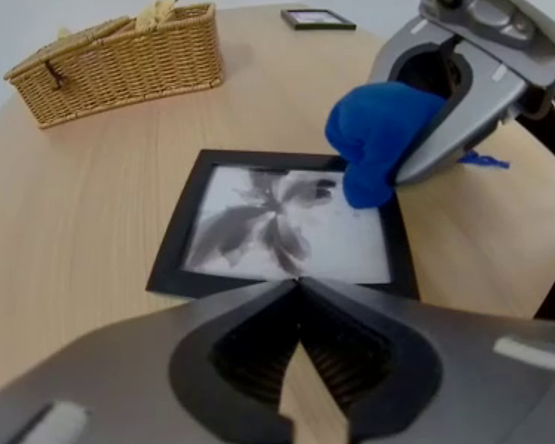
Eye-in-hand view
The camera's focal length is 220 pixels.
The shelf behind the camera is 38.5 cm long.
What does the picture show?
A robot gripper holds a blue cloth against a black-framed flower picture on a wooden table, with a wicker basket and another frame behind it.

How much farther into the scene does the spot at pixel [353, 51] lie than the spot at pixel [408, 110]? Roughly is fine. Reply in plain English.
It's 210 mm farther away.

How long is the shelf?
38.5 cm

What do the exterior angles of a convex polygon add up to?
Taking one at each vertex, they add up to 360 degrees.

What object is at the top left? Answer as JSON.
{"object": "wicker basket"}

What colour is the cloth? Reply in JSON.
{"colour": "blue"}

